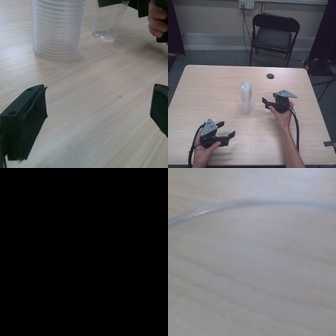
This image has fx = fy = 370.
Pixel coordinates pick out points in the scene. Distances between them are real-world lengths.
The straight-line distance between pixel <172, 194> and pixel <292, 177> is 3.8 in.
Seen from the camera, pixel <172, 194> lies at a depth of 11.6 in.
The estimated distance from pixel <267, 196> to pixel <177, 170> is 3.7 in.
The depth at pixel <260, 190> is 11.3 in.
